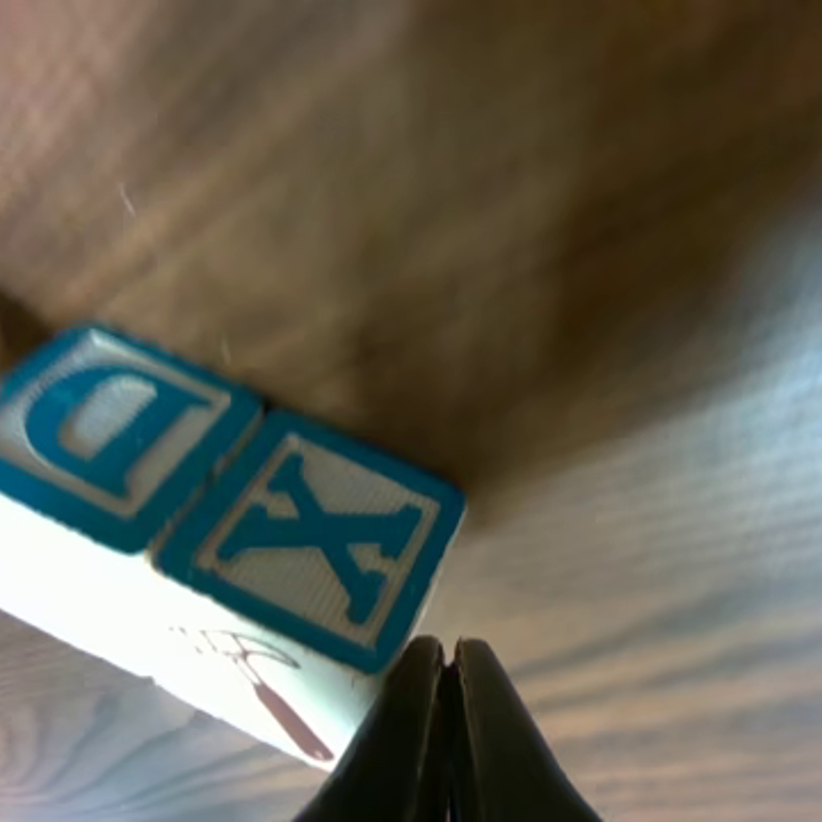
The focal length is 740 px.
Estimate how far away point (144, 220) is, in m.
0.090
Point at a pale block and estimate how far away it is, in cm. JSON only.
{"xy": [304, 549], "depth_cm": 8.8}
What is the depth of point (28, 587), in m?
0.096
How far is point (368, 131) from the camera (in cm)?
7.3
